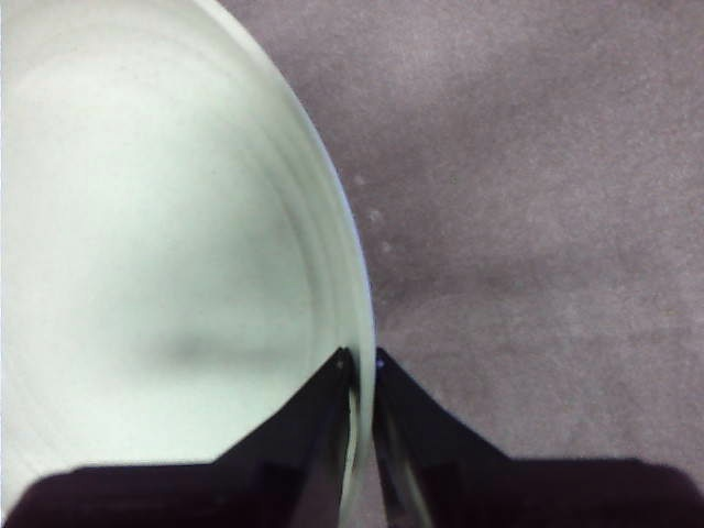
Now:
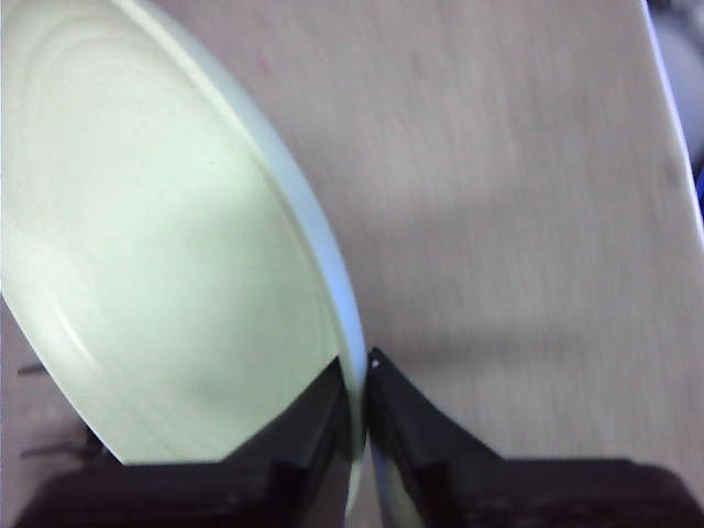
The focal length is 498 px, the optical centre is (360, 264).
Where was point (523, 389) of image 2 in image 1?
[580, 245]
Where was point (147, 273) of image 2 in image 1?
[131, 180]
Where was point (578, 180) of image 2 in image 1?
out of view
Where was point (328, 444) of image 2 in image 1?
on the gripper
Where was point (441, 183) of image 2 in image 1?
[464, 26]
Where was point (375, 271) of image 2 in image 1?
[406, 145]
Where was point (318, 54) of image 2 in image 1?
out of view
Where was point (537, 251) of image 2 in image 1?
[584, 84]
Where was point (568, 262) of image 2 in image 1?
[622, 90]
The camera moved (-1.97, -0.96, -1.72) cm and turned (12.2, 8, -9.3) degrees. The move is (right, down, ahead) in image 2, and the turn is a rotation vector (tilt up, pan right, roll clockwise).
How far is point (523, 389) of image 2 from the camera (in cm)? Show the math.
In image 1: (580, 245)
Lens distortion: small
Corrected for the turn = (580, 245) rotated by (-12.2, -8, 9.3) degrees = (497, 380)
Parallax in x = 497 - 523 = -26 px
Pixels from centre = 497 - 360 = 137 px
Depth = (focal length × move right - pixels from centre × move ahead) / parallax = (498 × (-1.97) - 137 × (-1.72)) / (-26) = (-981.06 - (-235.64)) / (-26) = -745.42 / (-26) = 28.7 cm
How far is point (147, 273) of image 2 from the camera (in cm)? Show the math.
In image 1: (131, 180)
Lens distortion: small
Corrected for the turn = (131, 180) rotated by (-12.2, -8, 9.3) degrees = (56, 241)
Parallax in x = 56 - 147 = -91 px
Pixels from centre = 56 - 360 = -304 px
Depth = (focal length × move right - pixels from centre × move ahead) / parallax = (498 × (-1.97) - (-304) × (-1.72)) / (-91) = (-981.06 - 522.88) / (-91) = -1503.94 / (-91) = 16.5 cm
